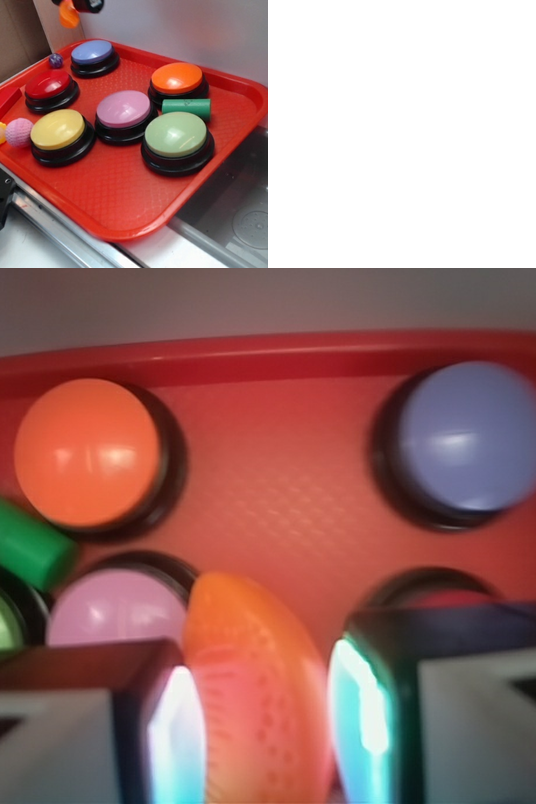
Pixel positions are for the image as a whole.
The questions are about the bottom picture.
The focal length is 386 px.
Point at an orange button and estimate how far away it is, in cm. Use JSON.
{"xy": [89, 453], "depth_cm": 17.2}
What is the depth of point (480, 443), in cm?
17.3
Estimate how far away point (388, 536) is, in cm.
20.5
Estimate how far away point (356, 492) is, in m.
0.206
